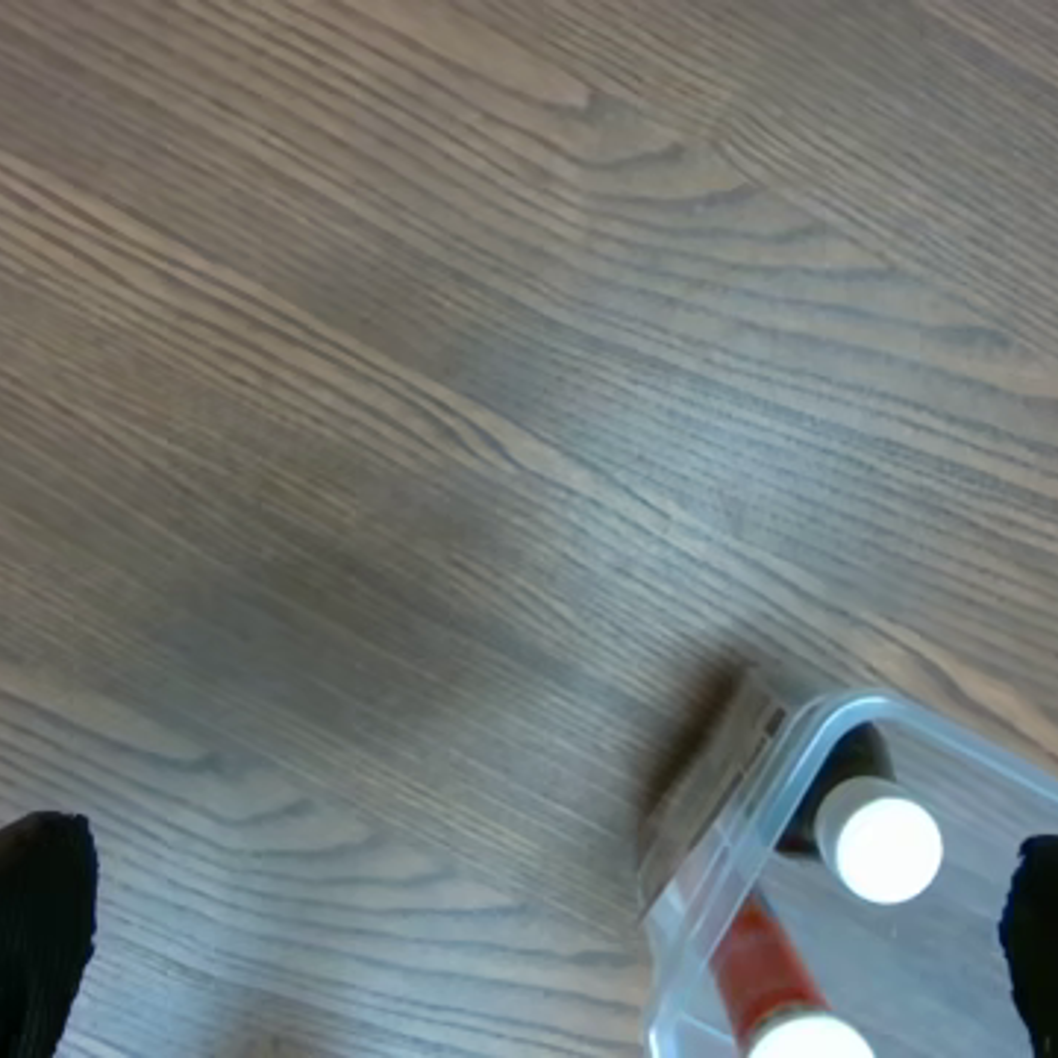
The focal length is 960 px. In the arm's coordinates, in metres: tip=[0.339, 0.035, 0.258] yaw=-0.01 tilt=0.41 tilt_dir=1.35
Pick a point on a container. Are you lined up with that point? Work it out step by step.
Container: at (906, 959)
Spot straight below the gripper: (479, 583)
Gap right in the image ≈ 0.174 m
Gap up in the image ≈ -0.152 m
Image right, in the arm's axes = (cos(yaw), sin(yaw)) = (cos(-0.01), sin(-0.01)) = (1.000, -0.010)
Image up, in the arm's axes = (-sin(yaw), cos(yaw)) = (0.010, 1.000)
Move = gap right × image right + gap up × image up = 0.174 × (1.000, -0.010) + (-0.152) × (0.010, 1.000) = (0.172, -0.154) m
New position = tip + move = (0.339, 0.035) + (0.172, -0.154) = (0.511, -0.119) m
Distance to move = √(0.172² + (-0.154)²) = 0.231 m
Lined up (within 0.02 m)? 0.231 ≥ 0.02, so no
